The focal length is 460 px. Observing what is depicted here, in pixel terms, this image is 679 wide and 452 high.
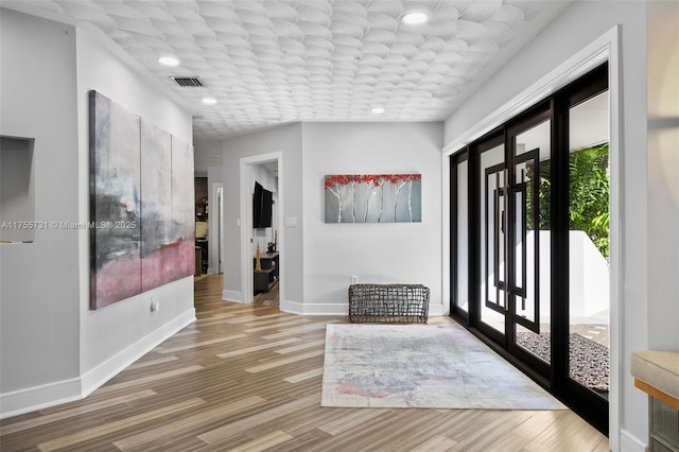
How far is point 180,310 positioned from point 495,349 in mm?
3455

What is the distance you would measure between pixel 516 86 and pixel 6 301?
13.0 ft

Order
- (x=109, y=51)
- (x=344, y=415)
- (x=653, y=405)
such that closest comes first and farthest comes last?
(x=653, y=405) → (x=344, y=415) → (x=109, y=51)

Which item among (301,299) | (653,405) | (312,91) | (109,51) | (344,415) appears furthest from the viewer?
(301,299)

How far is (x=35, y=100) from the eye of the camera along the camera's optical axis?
3020 millimetres

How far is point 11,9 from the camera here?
2910 millimetres

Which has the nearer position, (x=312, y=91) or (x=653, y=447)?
(x=653, y=447)

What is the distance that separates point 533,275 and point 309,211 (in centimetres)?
325

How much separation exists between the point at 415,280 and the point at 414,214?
34.6 inches

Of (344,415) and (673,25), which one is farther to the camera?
(344,415)

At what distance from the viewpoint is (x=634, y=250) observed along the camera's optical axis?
2225mm

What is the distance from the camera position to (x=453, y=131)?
5.64 meters

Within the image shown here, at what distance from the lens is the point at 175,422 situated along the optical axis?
276 centimetres

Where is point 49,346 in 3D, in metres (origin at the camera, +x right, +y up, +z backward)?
(-1.93, -0.80, -3.07)

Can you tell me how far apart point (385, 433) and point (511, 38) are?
113 inches

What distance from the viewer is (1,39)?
2881mm

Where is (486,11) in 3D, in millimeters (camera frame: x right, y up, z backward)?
(962, 1406, -3014)

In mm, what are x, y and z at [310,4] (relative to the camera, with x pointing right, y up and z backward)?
(-185, 1406, -2926)

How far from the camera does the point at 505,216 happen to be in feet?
14.0

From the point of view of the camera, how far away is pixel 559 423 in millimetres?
2758

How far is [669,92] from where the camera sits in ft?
6.98

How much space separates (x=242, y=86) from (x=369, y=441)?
3.49 metres

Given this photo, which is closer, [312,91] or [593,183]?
[593,183]
